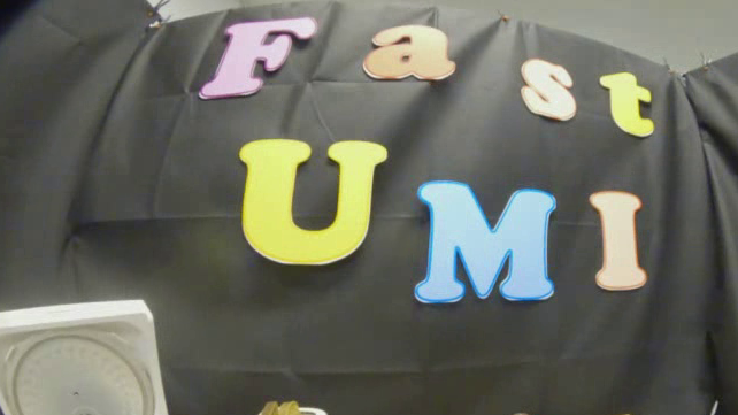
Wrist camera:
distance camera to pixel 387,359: 31.9 in
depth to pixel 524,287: 32.4 in
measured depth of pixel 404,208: 34.6 in
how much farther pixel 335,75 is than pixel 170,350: 6.7 in
